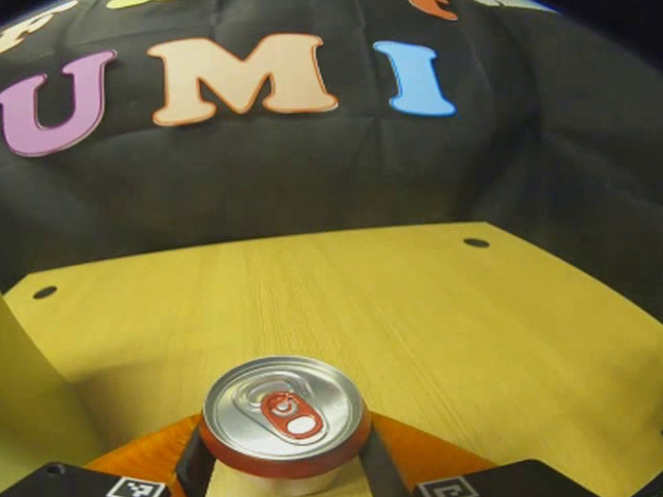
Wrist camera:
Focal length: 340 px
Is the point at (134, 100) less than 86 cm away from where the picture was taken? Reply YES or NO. YES
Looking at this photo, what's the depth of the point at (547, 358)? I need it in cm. 34.4
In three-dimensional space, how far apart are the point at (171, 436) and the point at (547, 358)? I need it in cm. 43.8
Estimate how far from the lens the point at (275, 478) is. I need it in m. 0.087
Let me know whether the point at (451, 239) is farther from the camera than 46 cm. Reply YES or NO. YES
